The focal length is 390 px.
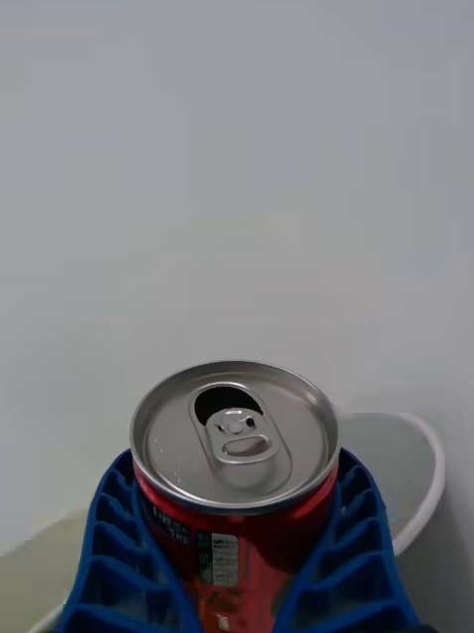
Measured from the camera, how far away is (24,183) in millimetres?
412

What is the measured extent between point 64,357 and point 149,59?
1.017 feet

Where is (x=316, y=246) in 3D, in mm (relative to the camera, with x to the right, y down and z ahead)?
(69, -60, 339)

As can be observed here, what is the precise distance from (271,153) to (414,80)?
0.411 ft

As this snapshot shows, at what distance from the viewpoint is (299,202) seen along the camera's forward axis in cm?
34.3

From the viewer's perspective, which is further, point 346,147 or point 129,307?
point 129,307

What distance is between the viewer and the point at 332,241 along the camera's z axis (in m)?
0.335

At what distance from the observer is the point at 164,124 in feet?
1.218

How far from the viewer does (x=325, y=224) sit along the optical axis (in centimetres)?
33.7

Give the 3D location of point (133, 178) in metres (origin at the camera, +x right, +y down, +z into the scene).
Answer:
(-0.101, -0.135, 0.384)

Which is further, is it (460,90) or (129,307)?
(129,307)

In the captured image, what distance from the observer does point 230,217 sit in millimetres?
363

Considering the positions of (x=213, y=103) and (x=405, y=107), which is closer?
(x=405, y=107)

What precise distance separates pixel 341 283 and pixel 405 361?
0.284 ft

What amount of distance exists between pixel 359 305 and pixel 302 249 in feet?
0.227

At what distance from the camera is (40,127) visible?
1.321 feet

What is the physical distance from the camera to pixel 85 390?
41.4 cm
